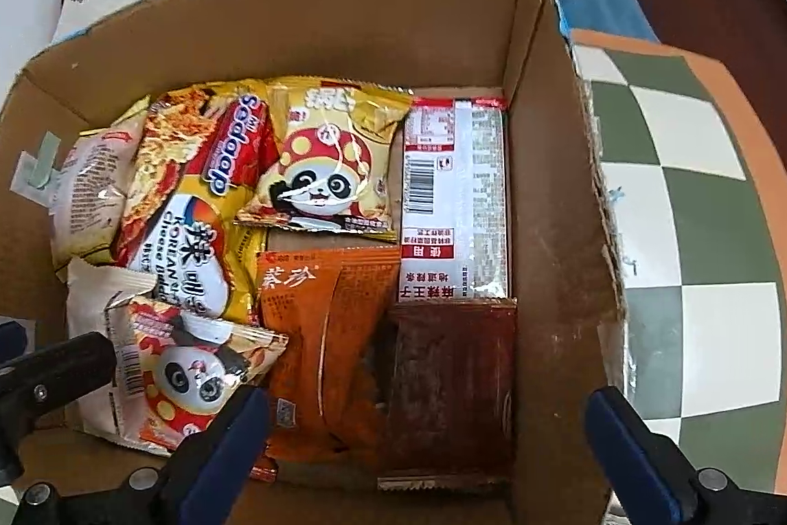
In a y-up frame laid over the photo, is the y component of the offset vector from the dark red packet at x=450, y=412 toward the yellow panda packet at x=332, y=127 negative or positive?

Positive

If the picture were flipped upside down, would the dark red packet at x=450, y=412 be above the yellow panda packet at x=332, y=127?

Yes

